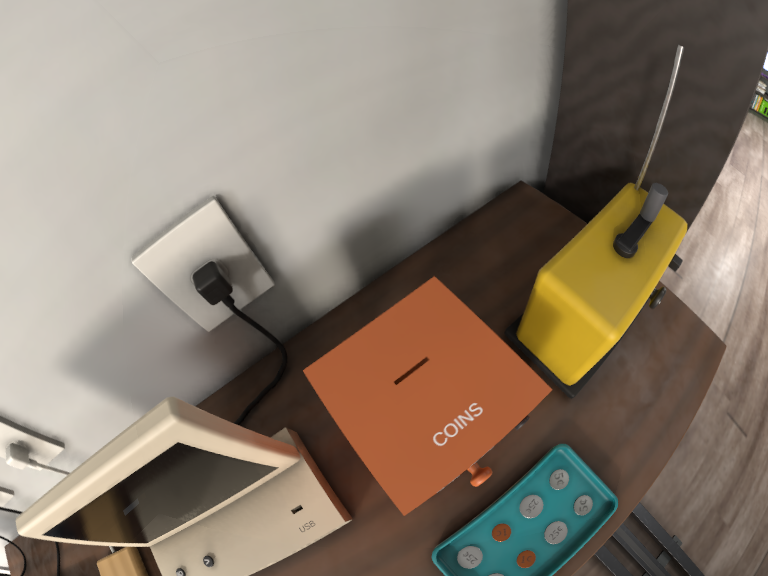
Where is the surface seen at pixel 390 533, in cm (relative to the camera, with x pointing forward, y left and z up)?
(26.3, -0.6, -23.9)

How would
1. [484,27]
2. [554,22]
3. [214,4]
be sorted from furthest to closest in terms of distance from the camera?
[554,22]
[484,27]
[214,4]

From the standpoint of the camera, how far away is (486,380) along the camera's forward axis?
0.20 metres

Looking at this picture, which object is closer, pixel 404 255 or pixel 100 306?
pixel 100 306

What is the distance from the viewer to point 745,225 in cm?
121.6

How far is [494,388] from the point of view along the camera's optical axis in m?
0.20

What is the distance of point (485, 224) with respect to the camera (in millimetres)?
457

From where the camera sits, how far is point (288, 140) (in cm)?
24.6

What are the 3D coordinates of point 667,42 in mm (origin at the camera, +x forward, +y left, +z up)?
(195, -309, 268)

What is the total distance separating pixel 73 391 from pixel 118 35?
0.34 metres

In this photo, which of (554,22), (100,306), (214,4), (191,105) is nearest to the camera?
(214,4)

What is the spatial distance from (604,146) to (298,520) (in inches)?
23.12

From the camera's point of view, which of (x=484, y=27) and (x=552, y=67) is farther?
(x=552, y=67)

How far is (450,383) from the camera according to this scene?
0.20m

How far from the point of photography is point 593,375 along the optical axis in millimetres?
311

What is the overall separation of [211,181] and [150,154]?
0.182 ft

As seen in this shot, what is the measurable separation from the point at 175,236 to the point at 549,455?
1.256 ft

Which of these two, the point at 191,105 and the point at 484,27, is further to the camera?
the point at 484,27

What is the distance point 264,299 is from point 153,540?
0.32m

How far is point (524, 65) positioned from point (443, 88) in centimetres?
14.7

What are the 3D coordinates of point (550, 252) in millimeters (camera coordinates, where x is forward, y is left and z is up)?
(411, -225, 48)

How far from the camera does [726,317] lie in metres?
0.99

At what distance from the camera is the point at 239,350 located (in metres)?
0.37
